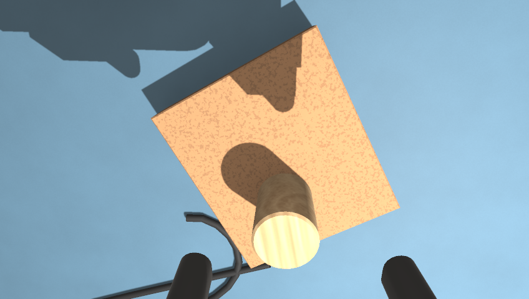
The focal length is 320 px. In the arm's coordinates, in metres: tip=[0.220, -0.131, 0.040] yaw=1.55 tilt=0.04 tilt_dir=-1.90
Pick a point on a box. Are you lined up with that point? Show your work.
Box: pixel (277, 136)
Going straight down, the gripper lands at: (290, 165)
Gap right in the image ~ -0.008 m
Gap up in the image ~ 0.019 m
Image right, in the arm's axes = (cos(yaw), sin(yaw)) = (cos(1.55), sin(1.55)) = (0.021, 1.000)
Image up, in the arm's axes = (-sin(yaw), cos(yaw)) = (-1.000, 0.021)
Move = gap right * image right + gap up * image up = -0.008 * (0.021, 1.000) + 0.019 * (-1.000, 0.021) = (-0.019, -0.008) m
Target = tip + move = (0.220, -0.131) + (-0.019, -0.008) = (0.201, -0.139) m
Length of the move = sqrt((-0.019)**2 + (-0.008)**2) = 0.021 m
Lined up (within 0.02 m)? 0.021 >= 0.02, so no
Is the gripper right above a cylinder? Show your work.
Cylinder: pixel (285, 222)
Going straight down, the gripper lands at: (290, 165)
Gap right in the image ~ -0.003 m
Gap up in the image ~ -0.009 m
Image right, in the arm's axes = (cos(yaw), sin(yaw)) = (cos(1.55), sin(1.55)) = (0.021, 1.000)
Image up, in the arm's axes = (-sin(yaw), cos(yaw)) = (-1.000, 0.021)
Move = gap right * image right + gap up * image up = -0.003 * (0.021, 1.000) + (-0.009) * (-1.000, 0.021) = (0.009, -0.003) m
Target = tip + move = (0.220, -0.131) + (0.009, -0.003) = (0.229, -0.134) m
Length of the move = sqrt(0.009**2 + (-0.003)**2) = 0.009 m
Lined up (within 0.02 m)? 0.009 < 0.02, so yes
